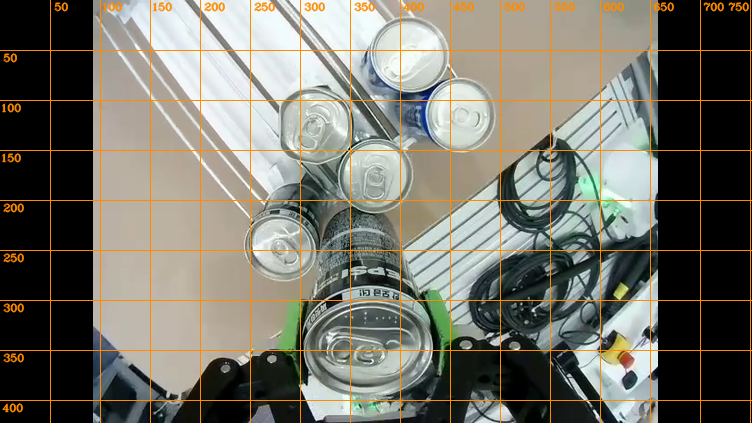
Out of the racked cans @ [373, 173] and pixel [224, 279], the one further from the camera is pixel [224, 279].
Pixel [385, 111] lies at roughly 32.9 cm from the camera.
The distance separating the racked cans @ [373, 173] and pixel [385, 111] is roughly 14.1 cm.
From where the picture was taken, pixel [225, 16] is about 27.3 cm away.
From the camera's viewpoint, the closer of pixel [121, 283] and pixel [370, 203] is pixel [370, 203].
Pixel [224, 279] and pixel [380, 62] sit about 34.0 cm from each other.
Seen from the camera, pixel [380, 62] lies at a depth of 18.9 cm.
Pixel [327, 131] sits 20.1 cm from the camera.
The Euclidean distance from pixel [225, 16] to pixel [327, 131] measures 22.0 cm.
